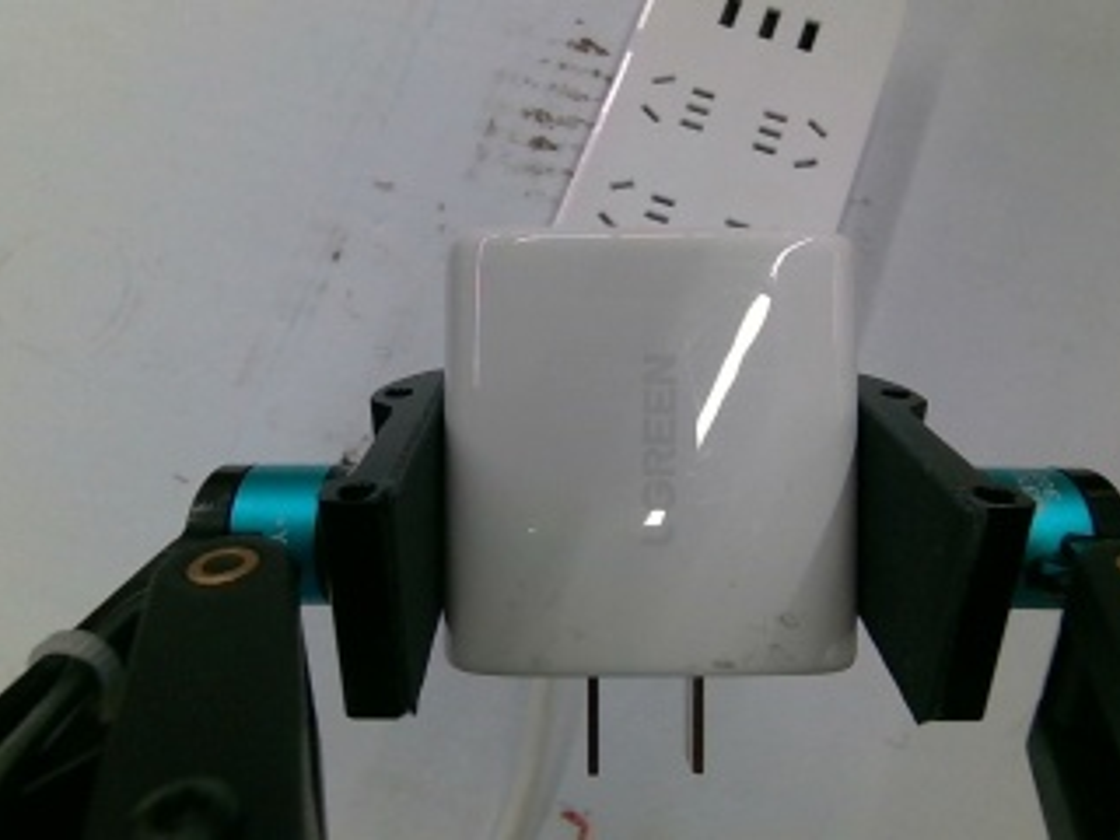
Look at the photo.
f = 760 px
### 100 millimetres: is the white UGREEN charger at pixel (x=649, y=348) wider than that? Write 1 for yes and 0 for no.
0

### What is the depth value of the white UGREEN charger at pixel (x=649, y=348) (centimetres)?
9.6 centimetres

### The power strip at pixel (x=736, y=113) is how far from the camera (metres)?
0.252 metres

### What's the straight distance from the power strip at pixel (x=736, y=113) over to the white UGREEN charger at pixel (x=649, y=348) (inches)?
7.4 inches

